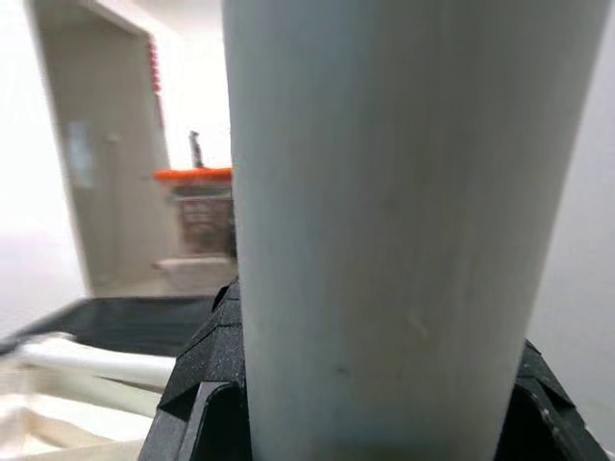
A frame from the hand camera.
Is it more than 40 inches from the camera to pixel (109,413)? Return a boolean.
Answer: false
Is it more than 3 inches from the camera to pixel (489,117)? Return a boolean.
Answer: false
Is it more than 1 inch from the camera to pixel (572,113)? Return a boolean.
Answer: true
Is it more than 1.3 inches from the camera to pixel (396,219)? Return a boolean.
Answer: true
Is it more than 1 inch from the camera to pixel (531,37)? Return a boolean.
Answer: true
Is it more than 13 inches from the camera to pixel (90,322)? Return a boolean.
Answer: true
